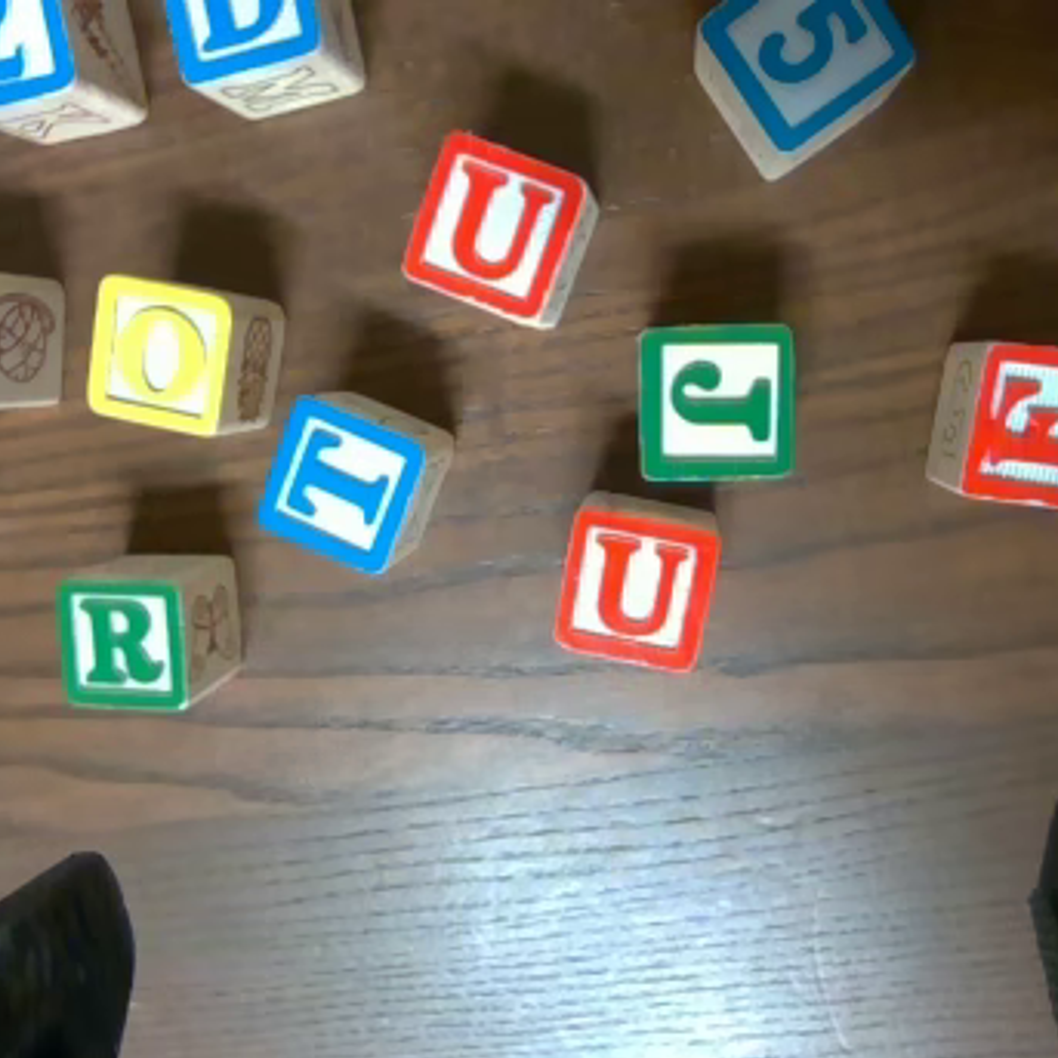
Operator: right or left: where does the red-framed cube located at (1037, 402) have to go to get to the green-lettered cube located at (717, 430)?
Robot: Left.
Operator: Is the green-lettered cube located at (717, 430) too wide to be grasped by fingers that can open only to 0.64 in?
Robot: Yes.
